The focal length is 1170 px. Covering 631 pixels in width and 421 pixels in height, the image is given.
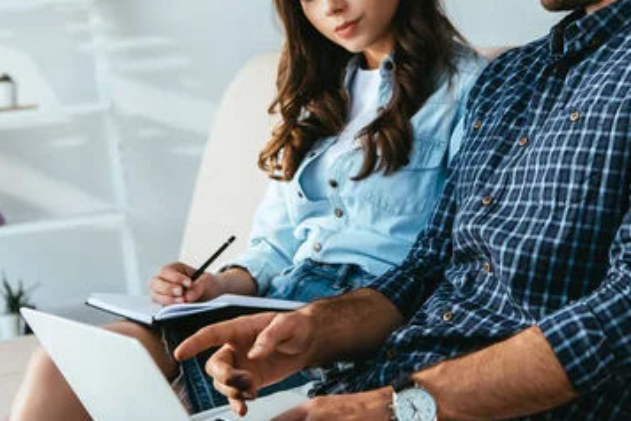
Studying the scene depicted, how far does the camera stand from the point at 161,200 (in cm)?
352

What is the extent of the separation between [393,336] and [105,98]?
6.91 feet

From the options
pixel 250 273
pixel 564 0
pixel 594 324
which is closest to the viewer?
pixel 594 324

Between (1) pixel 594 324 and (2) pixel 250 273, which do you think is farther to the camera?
(2) pixel 250 273

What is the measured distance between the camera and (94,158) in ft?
11.4

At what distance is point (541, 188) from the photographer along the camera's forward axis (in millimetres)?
1306

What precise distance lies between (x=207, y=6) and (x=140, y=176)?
0.54 meters

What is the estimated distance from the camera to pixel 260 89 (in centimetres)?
242

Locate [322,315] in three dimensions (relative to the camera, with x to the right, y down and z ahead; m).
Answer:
(0.01, 0.13, 1.47)

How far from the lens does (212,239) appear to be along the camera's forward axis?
7.72 feet

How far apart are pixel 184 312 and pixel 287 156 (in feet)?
1.59

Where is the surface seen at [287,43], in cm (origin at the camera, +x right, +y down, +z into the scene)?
(-5, -29, 207)

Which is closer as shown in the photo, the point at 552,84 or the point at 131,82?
the point at 552,84

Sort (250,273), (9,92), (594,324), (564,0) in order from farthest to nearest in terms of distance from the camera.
(9,92)
(250,273)
(564,0)
(594,324)

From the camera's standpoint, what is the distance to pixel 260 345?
4.37 ft

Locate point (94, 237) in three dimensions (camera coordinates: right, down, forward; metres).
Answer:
(-0.65, 0.08, 3.50)

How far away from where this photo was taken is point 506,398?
3.81ft

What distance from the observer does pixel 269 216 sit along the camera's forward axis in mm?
2003

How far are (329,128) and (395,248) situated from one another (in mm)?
278

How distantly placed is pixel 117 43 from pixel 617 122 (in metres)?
2.39

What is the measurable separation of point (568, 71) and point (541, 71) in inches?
1.6

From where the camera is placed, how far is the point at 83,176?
3.48 meters

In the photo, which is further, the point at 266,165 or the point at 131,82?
the point at 131,82
